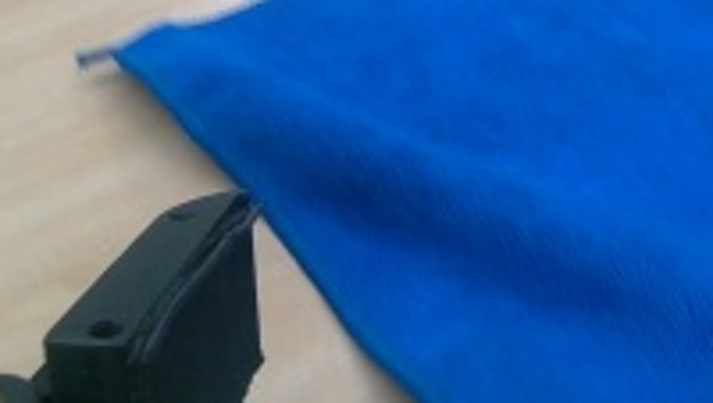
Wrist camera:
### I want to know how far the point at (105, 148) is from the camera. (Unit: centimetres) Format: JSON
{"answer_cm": 25}

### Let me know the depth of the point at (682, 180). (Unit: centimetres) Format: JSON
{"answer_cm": 23}

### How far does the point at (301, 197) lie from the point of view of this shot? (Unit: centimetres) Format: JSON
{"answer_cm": 23}

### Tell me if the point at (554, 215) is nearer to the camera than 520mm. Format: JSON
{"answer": true}

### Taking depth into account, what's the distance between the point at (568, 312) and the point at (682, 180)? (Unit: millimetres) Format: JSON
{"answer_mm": 62}

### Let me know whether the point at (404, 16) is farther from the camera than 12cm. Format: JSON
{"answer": true}

